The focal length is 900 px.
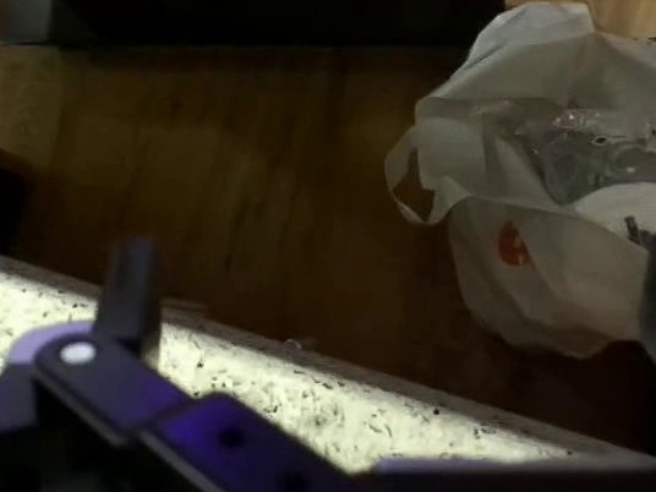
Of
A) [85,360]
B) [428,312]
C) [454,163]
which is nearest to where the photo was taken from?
[85,360]

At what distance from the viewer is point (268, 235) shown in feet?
3.927

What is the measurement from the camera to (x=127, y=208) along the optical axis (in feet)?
3.963

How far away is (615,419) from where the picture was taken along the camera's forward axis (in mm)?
1162

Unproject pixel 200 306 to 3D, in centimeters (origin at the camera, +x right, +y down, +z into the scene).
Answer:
(-17.1, 8.0, 118.9)

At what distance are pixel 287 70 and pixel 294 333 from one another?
358mm

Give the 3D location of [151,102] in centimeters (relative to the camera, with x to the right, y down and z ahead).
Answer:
(-24.7, -20.1, 122.4)

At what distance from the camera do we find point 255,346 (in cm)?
34.9

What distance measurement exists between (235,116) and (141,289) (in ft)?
3.619

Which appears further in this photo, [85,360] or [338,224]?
[338,224]

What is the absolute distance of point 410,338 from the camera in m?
1.177

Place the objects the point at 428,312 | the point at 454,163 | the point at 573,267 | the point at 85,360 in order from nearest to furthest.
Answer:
the point at 85,360
the point at 573,267
the point at 454,163
the point at 428,312

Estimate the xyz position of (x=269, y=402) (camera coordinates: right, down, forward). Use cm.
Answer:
(-2.3, 5.9, 34.3)

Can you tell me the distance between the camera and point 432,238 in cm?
118.8

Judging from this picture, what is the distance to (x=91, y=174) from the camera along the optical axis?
3.991 ft

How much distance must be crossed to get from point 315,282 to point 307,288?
0.041ft

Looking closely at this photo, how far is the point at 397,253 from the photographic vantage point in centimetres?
118.8

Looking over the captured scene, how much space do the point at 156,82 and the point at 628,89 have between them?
2.103ft

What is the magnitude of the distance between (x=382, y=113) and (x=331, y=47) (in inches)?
4.44

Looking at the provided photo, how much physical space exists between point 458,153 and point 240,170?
0.412 m

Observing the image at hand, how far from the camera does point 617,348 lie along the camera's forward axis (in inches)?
45.90

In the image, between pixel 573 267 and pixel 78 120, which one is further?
pixel 78 120

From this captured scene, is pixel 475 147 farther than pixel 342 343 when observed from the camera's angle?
No
